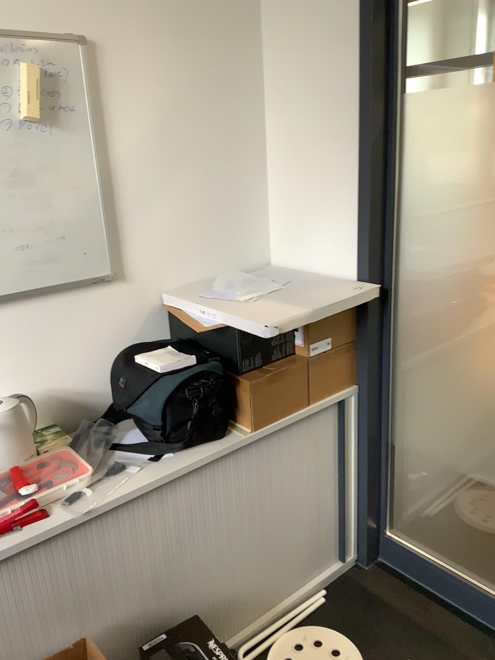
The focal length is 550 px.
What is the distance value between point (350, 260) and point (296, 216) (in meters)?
0.29

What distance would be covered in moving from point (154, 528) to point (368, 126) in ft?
4.45

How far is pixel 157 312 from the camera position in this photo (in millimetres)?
1897

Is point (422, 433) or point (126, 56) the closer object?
point (126, 56)

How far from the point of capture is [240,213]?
207 cm

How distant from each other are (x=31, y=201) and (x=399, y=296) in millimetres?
1276

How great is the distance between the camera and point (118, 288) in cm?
180

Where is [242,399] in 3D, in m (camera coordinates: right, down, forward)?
(-0.01, 0.23, 1.67)

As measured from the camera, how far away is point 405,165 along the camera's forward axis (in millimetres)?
1789

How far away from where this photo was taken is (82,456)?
155cm

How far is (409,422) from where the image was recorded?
8.22 ft

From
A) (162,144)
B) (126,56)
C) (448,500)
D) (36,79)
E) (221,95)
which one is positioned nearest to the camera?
(36,79)

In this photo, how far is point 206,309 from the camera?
1676 mm

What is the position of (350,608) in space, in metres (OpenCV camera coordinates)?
(0.38, 1.03, 1.98)

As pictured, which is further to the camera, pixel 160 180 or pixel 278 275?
pixel 278 275

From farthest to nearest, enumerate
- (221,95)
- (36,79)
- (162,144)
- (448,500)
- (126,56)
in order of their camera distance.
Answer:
1. (448,500)
2. (221,95)
3. (162,144)
4. (126,56)
5. (36,79)

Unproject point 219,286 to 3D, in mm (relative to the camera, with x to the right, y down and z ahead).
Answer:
(-93, -124, 1867)

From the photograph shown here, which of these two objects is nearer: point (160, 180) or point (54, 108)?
point (54, 108)

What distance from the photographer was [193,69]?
1812mm

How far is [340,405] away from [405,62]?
1361mm

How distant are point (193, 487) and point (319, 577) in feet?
2.63

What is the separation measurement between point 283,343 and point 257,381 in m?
0.17

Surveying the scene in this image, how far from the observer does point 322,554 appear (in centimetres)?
209
